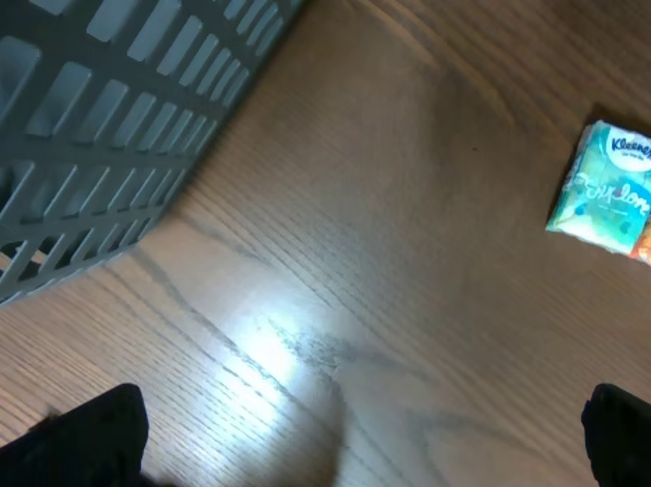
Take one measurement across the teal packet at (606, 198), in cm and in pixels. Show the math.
Physical size ≈ 7.3 cm
Opposite edges: (591, 242), (631, 132)
Apparent size = √((631 − 591)² + (242 − 132)²) = 117 px
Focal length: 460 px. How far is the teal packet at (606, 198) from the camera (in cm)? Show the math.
Distance = focal length × physical size ÷ apparent size = 460 × 7.3 ÷ 117 = 28.7 cm
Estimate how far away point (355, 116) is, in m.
0.32
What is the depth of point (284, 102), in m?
0.32
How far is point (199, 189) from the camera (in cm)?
33.2
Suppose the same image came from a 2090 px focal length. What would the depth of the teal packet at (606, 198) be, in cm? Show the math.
Distance = focal length × physical size ÷ apparent size = 2090 × 7.3 ÷ 117 = 130.4 cm
